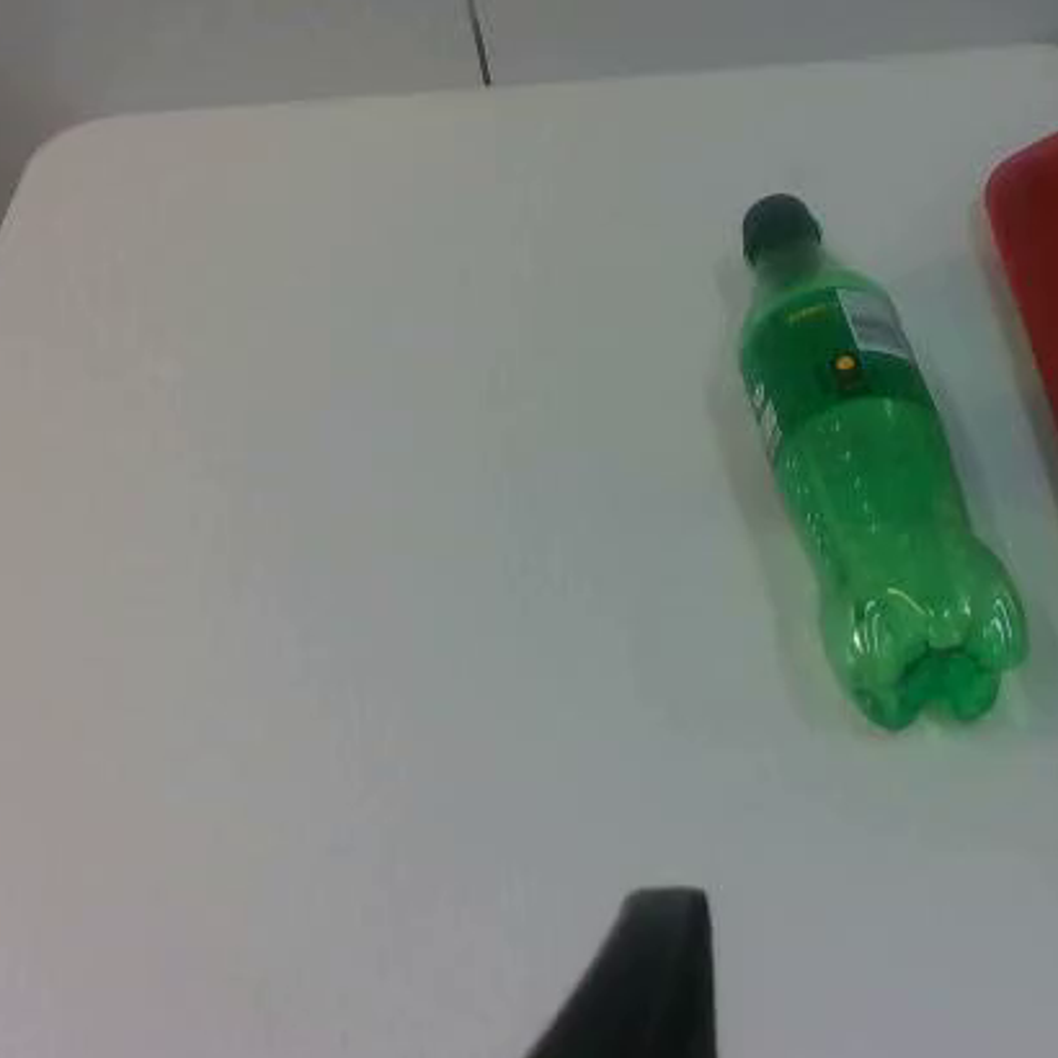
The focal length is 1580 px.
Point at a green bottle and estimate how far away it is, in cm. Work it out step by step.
Position in the image: (925, 618)
Edges: (784, 494), (940, 427)
Size in pixels = sqrt((940 - 784)^2 + (494 - 427)^2) = 170 px
Physical size ≈ 5.6 cm
Distance = focal length * physical size / size in pixels = 1580 * 5.6 / 170 = 52.0 cm
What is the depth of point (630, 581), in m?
0.540
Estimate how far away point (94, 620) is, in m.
0.539
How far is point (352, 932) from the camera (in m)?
0.453
